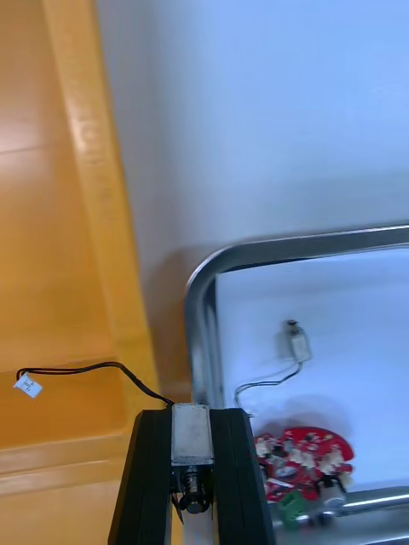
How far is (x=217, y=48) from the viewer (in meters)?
0.180

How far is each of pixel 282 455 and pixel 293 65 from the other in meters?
0.260

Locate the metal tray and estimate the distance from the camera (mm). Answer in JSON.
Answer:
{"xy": [198, 341], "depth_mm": 195}

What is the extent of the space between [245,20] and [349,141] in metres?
0.090

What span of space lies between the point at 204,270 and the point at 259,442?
0.142m

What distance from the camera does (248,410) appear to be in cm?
24.4

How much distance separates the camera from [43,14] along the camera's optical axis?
16.9cm

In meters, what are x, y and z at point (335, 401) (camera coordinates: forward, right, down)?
(0.249, 0.104, 0.103)

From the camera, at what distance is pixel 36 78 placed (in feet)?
0.578

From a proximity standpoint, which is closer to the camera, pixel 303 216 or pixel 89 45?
pixel 89 45

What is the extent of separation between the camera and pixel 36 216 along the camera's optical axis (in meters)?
0.196

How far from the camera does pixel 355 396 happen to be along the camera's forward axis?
0.818ft

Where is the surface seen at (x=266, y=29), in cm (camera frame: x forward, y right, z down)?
(17.8, 3.8, -12.7)

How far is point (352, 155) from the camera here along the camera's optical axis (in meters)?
0.202

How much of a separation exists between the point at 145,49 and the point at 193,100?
1.42 inches

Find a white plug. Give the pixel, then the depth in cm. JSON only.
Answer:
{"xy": [28, 385], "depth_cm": 21.4}

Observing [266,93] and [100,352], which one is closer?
[266,93]

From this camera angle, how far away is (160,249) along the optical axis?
0.209m
